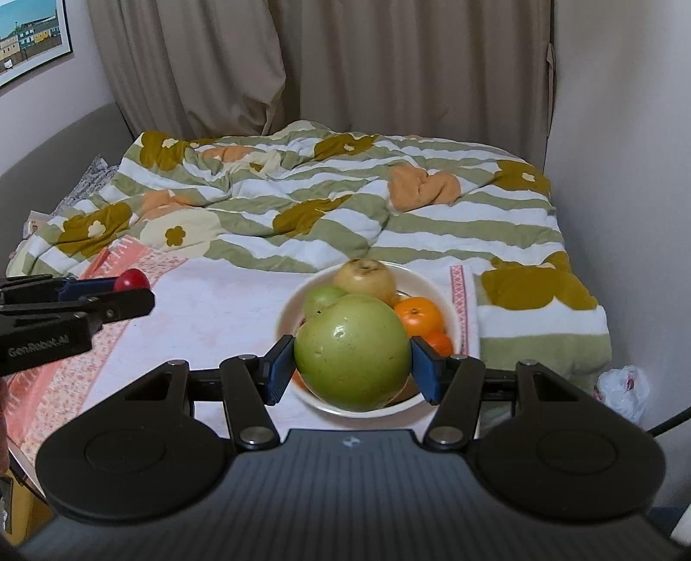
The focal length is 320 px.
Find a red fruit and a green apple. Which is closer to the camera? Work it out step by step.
Red fruit: at (133, 279), depth ≈ 17.9 cm
Green apple: at (353, 349), depth ≈ 11.8 cm
Compare the depths: 11.8 < 17.9
Closer: green apple
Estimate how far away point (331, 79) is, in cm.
122.1
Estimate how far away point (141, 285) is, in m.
0.177
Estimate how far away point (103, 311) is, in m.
0.136
